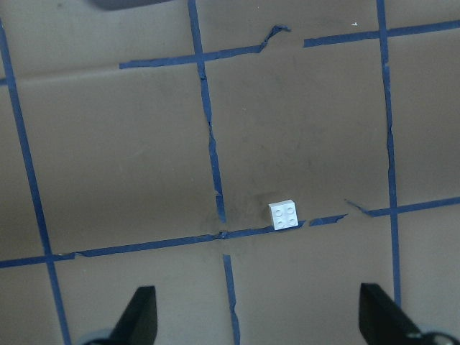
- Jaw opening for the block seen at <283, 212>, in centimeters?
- I'd say 3.2 centimeters.
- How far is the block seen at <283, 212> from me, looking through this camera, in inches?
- Estimated at 17.2 inches.
